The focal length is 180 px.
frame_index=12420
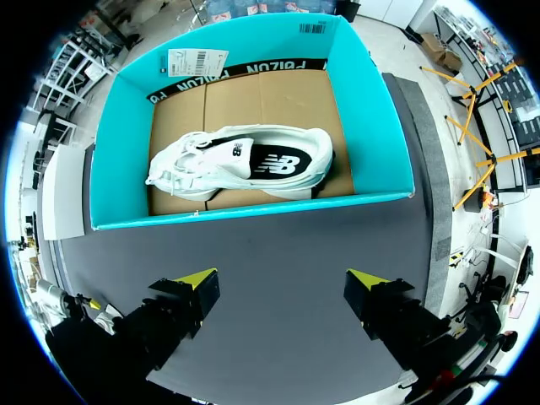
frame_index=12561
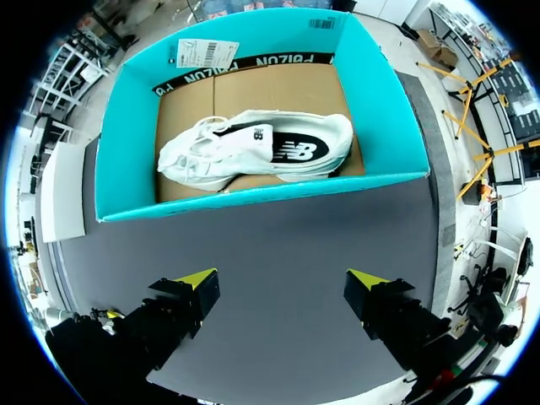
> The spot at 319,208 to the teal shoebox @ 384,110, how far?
Roughly 0.184 m in a straight line.
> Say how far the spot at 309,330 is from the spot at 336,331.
~0.059 m
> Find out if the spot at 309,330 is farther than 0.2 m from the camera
yes
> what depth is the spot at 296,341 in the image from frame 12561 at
Depth: 0.291 m.
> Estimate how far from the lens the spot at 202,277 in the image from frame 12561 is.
Somewhere near 0.089 m.
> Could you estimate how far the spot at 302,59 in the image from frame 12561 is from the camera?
Roughly 0.265 m from the viewpoint.
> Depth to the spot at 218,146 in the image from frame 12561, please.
0.196 m.
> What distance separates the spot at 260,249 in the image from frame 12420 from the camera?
It's roughly 0.290 m from the lens.
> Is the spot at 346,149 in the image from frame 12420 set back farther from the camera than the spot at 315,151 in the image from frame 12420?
yes
